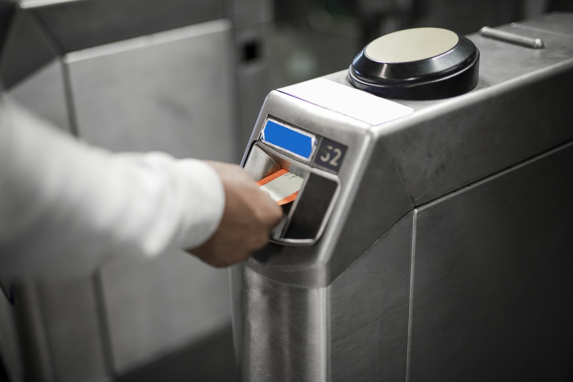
What's your best estimate of how long the black round button is? Answer: 15.0 centimetres
Can the hand, opened 2.9 centimetres, get around the orange ticket? Answer: No
Depth estimate for the card reader panel @ (310, 193), please. Answer: 104.9 centimetres
